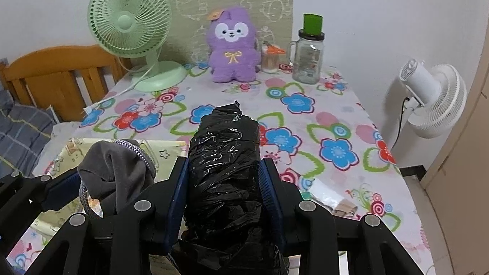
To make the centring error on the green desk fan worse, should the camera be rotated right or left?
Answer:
right
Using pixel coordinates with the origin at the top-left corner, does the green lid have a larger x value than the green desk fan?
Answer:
yes
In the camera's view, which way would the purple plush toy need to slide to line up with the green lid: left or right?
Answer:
right
